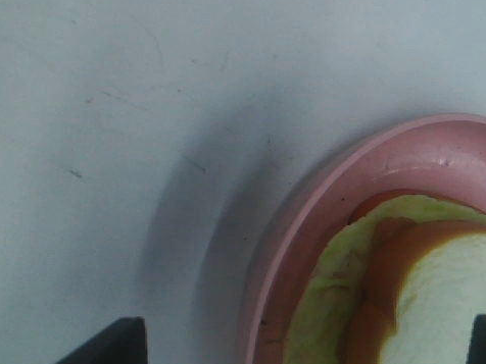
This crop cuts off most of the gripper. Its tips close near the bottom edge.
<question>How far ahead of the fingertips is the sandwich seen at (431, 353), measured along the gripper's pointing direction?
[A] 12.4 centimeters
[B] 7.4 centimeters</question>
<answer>[B]</answer>
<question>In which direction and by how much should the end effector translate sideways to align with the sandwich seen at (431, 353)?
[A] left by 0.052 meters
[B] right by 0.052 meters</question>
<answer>[B]</answer>
